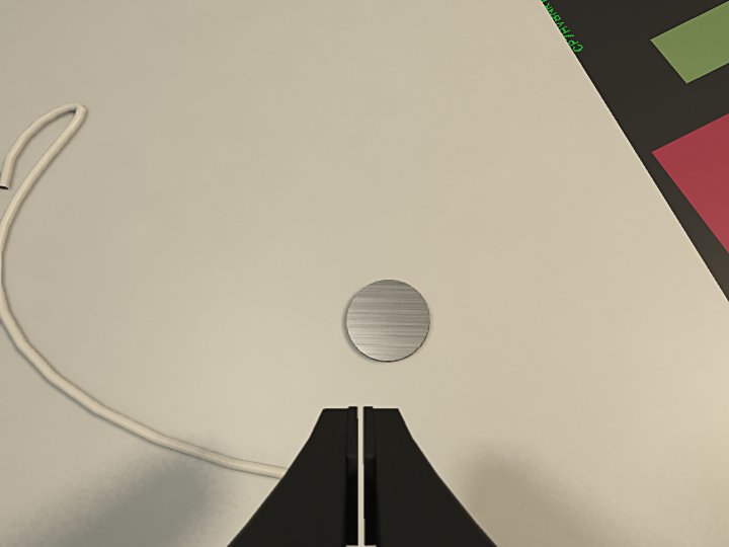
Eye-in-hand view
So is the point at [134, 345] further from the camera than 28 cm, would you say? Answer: no
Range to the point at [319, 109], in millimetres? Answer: Roughly 204 mm.
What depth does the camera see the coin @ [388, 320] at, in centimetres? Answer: 17.5 cm or so.
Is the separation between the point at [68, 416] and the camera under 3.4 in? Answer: no
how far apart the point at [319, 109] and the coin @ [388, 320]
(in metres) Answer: Approximately 0.080 m.
